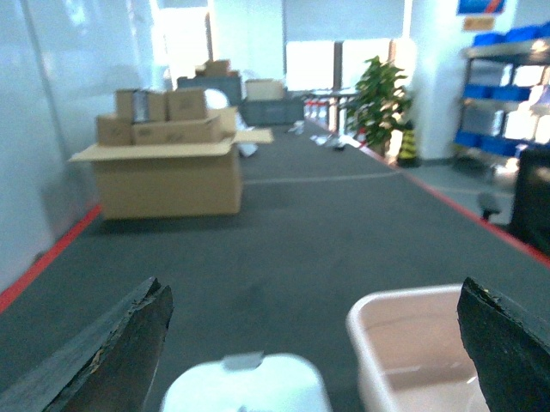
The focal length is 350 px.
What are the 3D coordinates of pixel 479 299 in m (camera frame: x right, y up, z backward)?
(0.053, -0.022, -0.089)

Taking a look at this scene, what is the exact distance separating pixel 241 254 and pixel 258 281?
0.14 m

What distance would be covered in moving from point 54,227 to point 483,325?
1232 millimetres

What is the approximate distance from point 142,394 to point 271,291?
2.295ft

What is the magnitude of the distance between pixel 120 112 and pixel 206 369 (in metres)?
0.86

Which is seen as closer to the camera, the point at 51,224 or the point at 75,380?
the point at 75,380

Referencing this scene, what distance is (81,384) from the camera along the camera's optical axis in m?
0.06

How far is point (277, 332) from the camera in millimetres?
651

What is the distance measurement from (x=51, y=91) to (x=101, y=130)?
205 millimetres

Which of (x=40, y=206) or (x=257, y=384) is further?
(x=40, y=206)

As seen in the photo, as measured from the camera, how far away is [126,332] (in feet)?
0.25

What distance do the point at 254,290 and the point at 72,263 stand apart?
0.51 metres

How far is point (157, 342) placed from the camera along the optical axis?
9.2cm

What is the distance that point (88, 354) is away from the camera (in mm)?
67

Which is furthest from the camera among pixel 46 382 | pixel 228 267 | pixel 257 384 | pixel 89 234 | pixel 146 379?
pixel 89 234

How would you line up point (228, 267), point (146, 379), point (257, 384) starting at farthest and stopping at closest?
point (228, 267) → point (257, 384) → point (146, 379)

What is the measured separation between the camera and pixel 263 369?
1.806 ft

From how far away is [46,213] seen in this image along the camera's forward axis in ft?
3.41

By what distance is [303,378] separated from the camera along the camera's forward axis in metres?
0.53

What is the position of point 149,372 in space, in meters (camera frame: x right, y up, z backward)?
(-0.032, -0.040, -0.087)

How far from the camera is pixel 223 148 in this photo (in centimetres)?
101.5

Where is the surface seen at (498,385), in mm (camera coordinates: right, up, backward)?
(53, -41, -81)

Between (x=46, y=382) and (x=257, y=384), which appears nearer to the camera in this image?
(x=46, y=382)
